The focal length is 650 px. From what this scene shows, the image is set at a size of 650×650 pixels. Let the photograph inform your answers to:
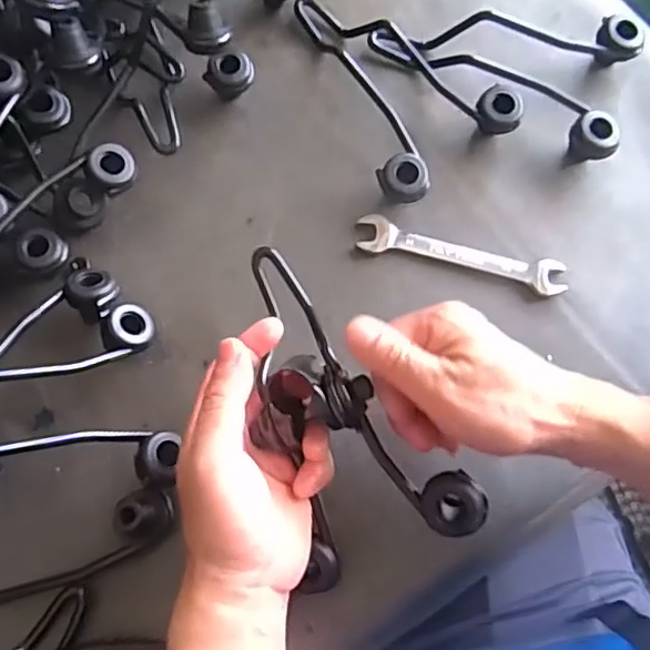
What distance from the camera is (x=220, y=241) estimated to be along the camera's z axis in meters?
0.466

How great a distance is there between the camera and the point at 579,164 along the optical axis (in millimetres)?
479

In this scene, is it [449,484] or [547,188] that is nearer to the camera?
[449,484]

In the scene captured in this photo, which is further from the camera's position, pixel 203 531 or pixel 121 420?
pixel 121 420

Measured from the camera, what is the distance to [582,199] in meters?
0.472

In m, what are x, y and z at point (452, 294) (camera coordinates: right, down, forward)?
(0.089, -0.021, 0.458)

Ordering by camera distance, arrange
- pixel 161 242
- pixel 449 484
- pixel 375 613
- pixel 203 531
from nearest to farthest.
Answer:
pixel 203 531 → pixel 449 484 → pixel 375 613 → pixel 161 242

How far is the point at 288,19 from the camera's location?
0.530 metres

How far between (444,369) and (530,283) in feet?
0.527

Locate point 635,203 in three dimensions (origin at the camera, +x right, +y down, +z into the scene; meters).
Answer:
(0.223, -0.087, 0.471)

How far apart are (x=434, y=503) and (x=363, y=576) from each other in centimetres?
9.2

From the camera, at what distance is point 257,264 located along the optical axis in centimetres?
40.1

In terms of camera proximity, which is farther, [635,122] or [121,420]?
[635,122]

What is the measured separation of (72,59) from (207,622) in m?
0.348

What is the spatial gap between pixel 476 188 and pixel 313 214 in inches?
4.76

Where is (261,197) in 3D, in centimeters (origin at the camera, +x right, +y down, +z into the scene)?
(-4.7, -9.3, 47.9)

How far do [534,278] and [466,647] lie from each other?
0.281 meters

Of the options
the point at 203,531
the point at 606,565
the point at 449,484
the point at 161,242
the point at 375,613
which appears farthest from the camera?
the point at 606,565

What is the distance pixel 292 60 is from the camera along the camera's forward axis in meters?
0.515

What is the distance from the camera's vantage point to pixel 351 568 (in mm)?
407

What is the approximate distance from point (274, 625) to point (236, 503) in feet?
0.234

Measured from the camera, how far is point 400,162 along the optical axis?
45.0 centimetres

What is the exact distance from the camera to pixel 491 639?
1.619 ft
